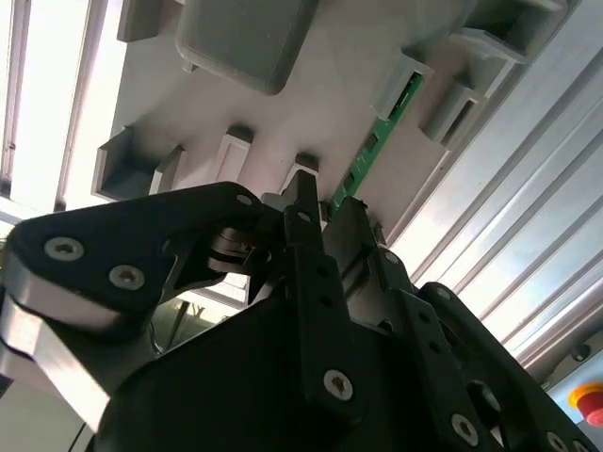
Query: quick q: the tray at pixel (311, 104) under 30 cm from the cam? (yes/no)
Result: Yes.
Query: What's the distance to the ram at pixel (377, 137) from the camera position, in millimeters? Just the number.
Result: 226
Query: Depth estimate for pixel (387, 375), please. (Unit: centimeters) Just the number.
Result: 8.1
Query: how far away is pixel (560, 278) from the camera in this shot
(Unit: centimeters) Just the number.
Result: 30.9
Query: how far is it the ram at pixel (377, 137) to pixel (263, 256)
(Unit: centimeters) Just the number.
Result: 13.9
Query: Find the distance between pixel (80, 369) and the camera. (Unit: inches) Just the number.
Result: 2.6
